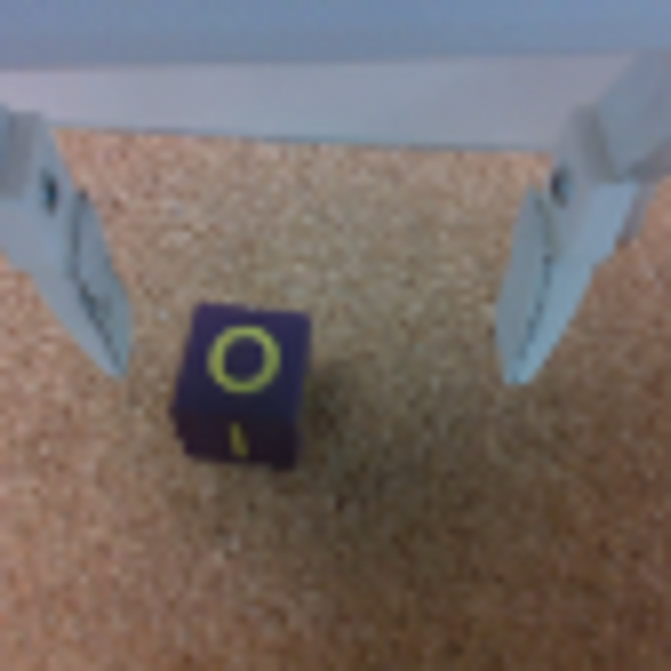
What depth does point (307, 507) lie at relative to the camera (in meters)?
0.248

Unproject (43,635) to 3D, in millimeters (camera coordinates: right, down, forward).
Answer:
(-80, 80, 227)

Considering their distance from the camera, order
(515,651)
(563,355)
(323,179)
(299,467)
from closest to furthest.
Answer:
1. (515,651)
2. (299,467)
3. (563,355)
4. (323,179)

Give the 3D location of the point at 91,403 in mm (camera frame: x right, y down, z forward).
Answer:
(-79, 21, 264)

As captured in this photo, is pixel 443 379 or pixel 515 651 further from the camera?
pixel 443 379

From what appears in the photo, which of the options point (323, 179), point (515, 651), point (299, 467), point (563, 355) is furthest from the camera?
point (323, 179)

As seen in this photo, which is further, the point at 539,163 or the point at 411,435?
the point at 539,163

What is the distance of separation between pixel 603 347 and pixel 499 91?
0.112m

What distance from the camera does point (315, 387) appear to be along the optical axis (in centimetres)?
27.0

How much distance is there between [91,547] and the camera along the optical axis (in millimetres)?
240

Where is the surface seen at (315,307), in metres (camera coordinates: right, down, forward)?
(-0.010, -0.010, 0.286)

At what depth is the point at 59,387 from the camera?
10.50 inches

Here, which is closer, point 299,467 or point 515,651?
point 515,651

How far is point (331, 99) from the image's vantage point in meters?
0.332

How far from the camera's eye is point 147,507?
0.810 ft

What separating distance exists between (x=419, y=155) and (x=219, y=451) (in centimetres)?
14.5

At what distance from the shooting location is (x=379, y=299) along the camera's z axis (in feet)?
0.946

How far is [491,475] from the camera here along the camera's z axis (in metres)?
0.255

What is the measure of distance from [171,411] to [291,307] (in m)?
0.072

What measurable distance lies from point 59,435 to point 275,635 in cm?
9.0

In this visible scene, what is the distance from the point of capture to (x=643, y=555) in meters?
0.244

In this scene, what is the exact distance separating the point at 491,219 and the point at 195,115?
4.84 inches
